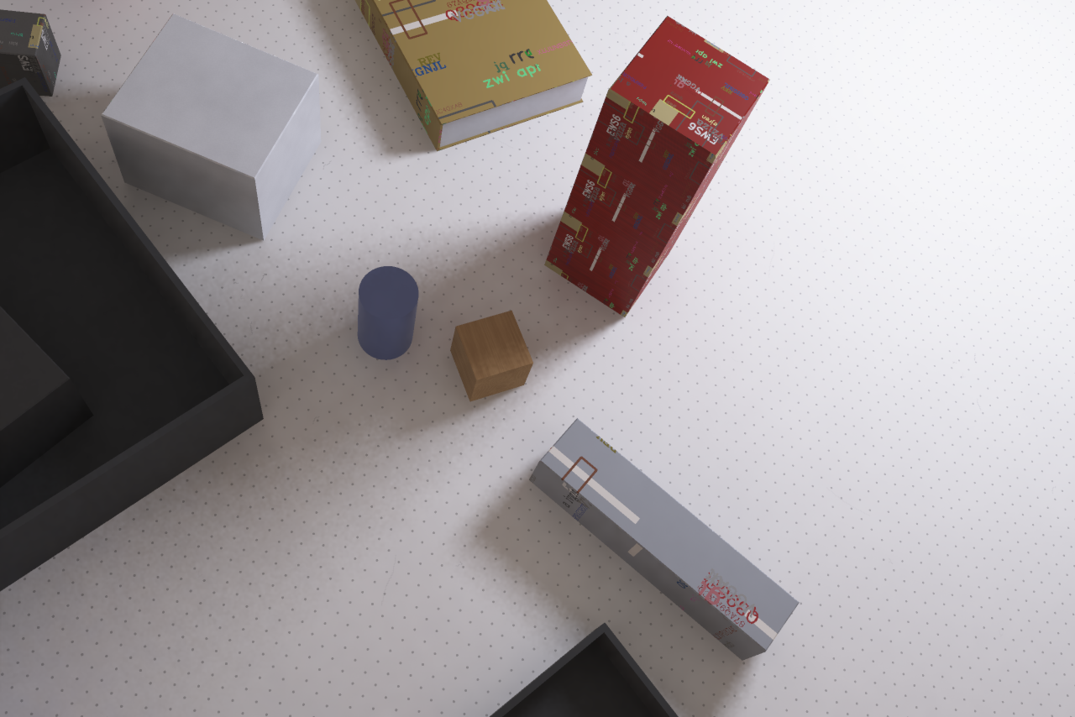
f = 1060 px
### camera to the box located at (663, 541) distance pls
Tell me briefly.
About 67 centimeters from the camera.

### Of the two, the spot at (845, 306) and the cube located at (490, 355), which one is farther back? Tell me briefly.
My answer is the spot at (845, 306).

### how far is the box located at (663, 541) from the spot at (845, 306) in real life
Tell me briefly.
Estimated: 26 centimeters.

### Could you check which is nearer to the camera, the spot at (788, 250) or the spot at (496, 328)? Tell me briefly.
The closer one is the spot at (496, 328).

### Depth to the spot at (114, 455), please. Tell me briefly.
Around 67 centimeters.

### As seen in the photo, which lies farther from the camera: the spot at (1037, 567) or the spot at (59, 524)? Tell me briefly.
It's the spot at (1037, 567).

